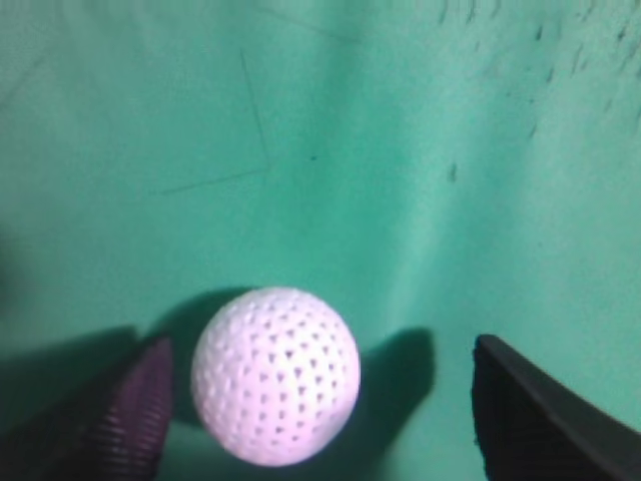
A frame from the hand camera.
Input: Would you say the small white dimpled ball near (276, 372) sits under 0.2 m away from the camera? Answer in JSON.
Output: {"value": true}
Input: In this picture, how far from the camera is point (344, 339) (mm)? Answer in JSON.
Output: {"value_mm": 121}
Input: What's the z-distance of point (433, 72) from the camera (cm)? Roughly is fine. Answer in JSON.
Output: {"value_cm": 13}
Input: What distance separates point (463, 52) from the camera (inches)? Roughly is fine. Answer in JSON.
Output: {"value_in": 5}
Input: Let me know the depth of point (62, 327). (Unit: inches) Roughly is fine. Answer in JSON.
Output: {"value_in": 6}
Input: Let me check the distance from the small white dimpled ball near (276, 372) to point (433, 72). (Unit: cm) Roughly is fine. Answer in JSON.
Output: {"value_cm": 9}
